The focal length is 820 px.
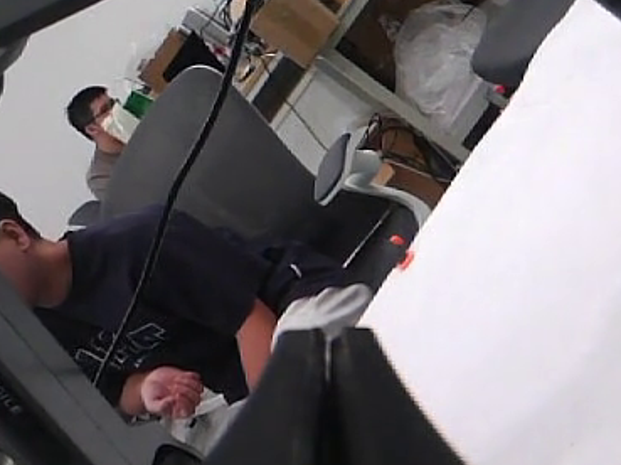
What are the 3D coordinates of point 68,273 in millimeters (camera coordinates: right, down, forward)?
(-418, 70, 1447)

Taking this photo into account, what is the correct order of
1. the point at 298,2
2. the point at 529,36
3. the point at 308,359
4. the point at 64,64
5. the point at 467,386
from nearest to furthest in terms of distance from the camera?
the point at 308,359 < the point at 467,386 < the point at 529,36 < the point at 298,2 < the point at 64,64

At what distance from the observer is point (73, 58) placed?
345.2 centimetres

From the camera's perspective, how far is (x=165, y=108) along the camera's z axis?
1651mm

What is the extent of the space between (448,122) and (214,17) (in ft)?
3.729

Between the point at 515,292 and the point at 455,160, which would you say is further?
the point at 455,160

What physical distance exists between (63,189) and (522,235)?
321.0cm

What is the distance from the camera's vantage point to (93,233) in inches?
56.61

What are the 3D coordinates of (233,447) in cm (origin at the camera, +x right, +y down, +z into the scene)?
(-0.8, 2.2, 8.7)

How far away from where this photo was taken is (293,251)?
1.534 meters

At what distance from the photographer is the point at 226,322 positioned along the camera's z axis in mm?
1433

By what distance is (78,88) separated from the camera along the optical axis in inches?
136.99

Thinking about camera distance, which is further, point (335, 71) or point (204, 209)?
point (335, 71)

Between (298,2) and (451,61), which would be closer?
(298,2)

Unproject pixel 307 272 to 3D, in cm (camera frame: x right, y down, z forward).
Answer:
(-0.6, 7.0, 149.7)

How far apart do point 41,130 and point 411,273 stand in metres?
3.078

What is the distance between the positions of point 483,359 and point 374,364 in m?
0.445

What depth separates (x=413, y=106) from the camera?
2.503 metres

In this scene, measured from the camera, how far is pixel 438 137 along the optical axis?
7.898 ft

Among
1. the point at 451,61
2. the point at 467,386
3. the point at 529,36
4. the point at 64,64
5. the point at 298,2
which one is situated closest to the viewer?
the point at 467,386

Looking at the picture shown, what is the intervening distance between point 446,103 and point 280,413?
2.397 meters

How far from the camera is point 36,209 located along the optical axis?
3.549m

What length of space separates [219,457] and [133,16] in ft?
11.712
